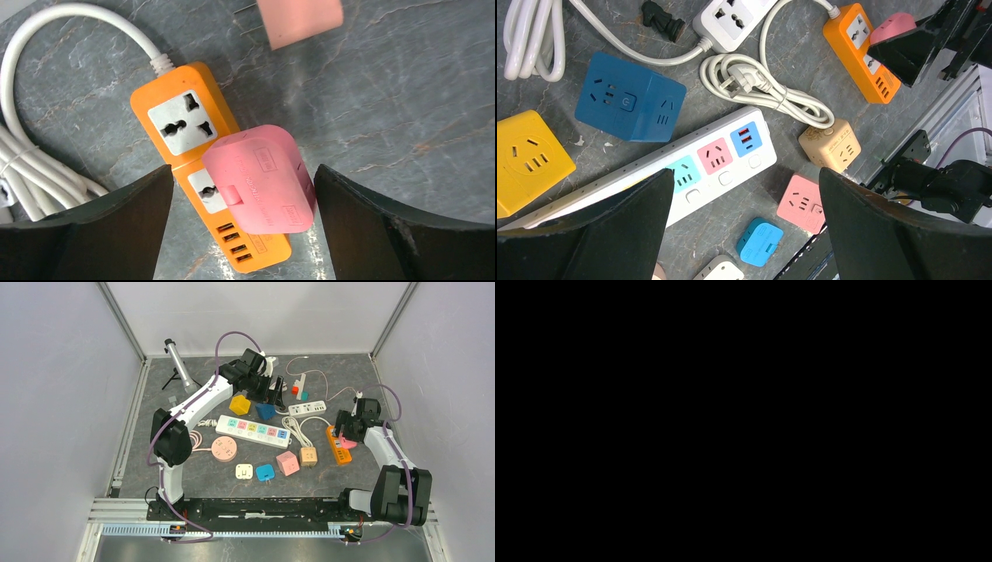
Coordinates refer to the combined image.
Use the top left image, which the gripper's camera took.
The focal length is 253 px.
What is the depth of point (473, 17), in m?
0.156
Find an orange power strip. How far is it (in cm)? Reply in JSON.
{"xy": [175, 117], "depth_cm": 15.5}
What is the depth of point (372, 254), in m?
0.082
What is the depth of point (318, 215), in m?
0.212
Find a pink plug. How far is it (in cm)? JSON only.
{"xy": [257, 187], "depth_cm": 14.0}
